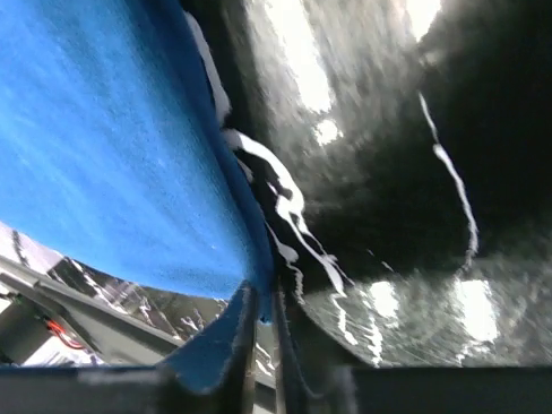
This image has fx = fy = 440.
Would the gripper have to move left or right to meet the blue cloth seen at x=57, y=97? Tell me briefly.
From what I can see, left.
Would the gripper still be short of the blue cloth after advancing 0.58 inches in the direction it points? Write 1 for yes and 0 for no.
1
